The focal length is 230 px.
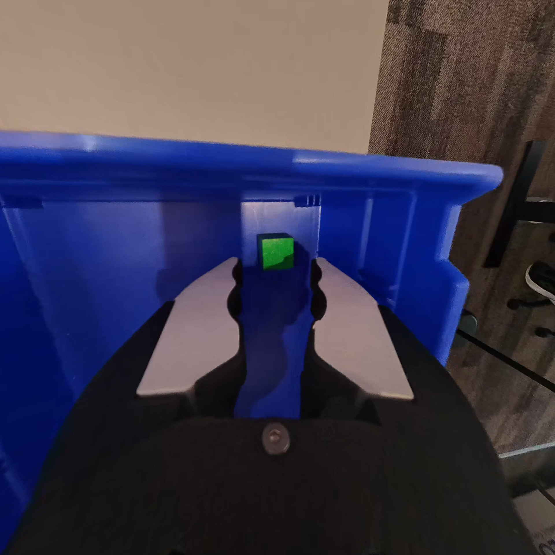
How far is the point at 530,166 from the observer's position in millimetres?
1020

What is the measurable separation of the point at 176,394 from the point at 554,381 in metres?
2.72

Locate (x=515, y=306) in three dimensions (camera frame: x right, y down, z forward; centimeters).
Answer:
(131.0, 15.8, 128.3)

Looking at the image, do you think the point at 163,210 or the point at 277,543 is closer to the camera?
the point at 277,543

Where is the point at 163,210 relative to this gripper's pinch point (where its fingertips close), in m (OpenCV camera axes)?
(-0.069, -0.032, -0.001)

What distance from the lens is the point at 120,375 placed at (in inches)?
2.55

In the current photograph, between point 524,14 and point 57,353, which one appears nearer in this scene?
point 57,353

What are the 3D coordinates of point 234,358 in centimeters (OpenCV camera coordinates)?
(-1.3, 2.4, 7.0)

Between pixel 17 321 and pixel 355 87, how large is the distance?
0.791ft

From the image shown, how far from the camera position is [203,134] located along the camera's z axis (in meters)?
0.14

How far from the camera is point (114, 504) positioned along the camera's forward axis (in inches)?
1.58

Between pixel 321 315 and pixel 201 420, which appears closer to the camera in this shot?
pixel 201 420

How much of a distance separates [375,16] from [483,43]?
3.923 ft

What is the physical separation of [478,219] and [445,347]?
1.36 m

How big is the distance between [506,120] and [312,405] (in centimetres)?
138.9

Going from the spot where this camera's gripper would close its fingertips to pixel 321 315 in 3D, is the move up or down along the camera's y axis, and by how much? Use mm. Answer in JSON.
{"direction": "down", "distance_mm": 25}

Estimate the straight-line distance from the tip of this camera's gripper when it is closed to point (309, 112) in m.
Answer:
0.10

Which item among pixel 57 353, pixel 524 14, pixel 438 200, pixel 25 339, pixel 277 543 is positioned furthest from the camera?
pixel 524 14

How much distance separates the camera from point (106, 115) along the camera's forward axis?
0.12 metres

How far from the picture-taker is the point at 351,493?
1.65 inches

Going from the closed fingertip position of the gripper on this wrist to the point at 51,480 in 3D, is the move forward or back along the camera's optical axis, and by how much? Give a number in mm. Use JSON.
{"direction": "back", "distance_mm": 98}

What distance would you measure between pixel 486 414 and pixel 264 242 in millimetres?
2369

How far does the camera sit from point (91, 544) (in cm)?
3.6

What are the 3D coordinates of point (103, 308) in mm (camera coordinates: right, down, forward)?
(-116, 21, 155)

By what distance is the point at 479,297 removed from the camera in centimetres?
125.3

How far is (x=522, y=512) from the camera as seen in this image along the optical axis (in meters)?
1.86

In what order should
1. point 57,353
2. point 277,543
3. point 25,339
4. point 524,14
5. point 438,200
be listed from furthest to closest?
point 524,14, point 57,353, point 25,339, point 438,200, point 277,543
